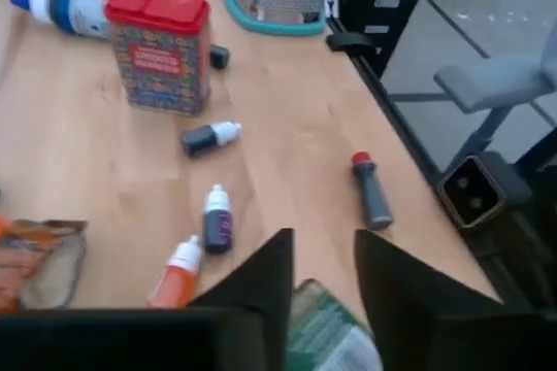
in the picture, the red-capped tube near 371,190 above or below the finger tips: above
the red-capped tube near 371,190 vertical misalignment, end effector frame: 3 cm down
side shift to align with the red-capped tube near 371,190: 5 cm right
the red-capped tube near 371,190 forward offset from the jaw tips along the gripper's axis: 14 cm
